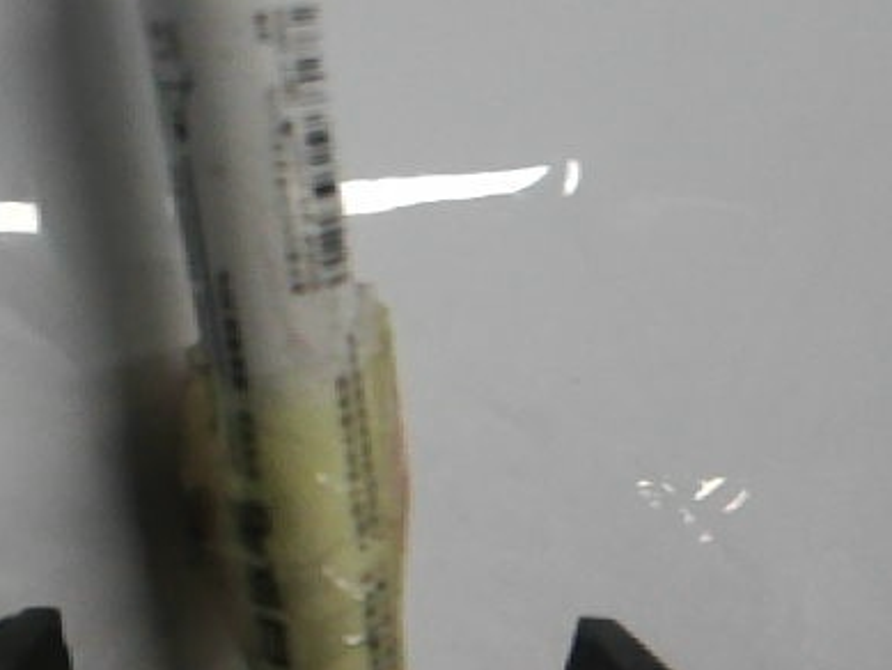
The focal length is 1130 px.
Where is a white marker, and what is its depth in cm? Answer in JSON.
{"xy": [294, 453], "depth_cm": 11.0}
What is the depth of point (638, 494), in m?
0.179
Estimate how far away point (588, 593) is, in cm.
17.7
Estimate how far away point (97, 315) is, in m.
0.124
